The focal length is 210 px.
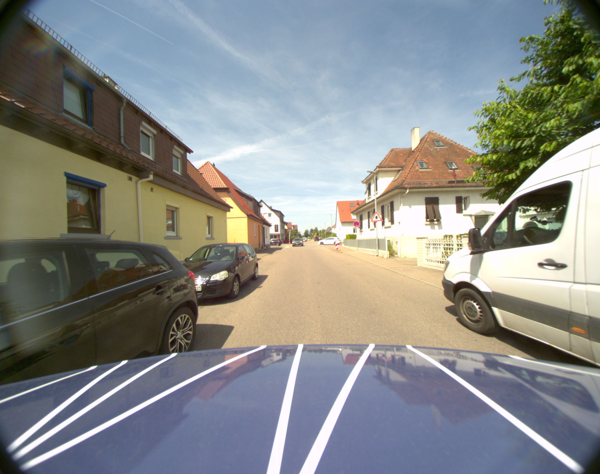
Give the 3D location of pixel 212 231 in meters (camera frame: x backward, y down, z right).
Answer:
(-12.43, -0.47, -5.21)

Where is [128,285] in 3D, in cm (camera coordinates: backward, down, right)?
(-246, 54, -202)

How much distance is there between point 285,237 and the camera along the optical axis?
68760 millimetres

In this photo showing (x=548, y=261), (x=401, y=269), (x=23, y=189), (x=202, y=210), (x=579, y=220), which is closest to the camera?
(x=579, y=220)

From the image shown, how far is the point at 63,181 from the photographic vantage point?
183 inches

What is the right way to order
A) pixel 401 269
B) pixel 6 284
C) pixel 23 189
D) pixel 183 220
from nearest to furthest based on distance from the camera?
pixel 6 284 < pixel 23 189 < pixel 183 220 < pixel 401 269

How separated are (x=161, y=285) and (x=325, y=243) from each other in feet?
126

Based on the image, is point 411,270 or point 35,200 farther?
point 411,270

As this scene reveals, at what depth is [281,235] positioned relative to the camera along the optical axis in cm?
5889

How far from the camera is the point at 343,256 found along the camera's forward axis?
18.4 m

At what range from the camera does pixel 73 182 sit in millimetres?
4845

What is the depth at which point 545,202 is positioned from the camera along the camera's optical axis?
2.35 m

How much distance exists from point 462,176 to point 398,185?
4.37m

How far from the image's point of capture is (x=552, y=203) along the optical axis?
2.41 m

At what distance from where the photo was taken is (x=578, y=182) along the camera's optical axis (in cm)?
204

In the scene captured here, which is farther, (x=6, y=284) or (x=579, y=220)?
(x=579, y=220)

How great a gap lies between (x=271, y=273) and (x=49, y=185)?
7.38 m

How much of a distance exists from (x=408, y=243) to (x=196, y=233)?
1290 cm

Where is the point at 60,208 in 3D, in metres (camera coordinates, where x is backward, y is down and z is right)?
(-4.58, -0.67, -5.23)

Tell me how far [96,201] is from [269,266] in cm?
847

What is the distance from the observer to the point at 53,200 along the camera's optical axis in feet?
14.7

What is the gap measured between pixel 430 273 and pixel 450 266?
5831 millimetres

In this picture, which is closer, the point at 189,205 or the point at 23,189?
the point at 23,189
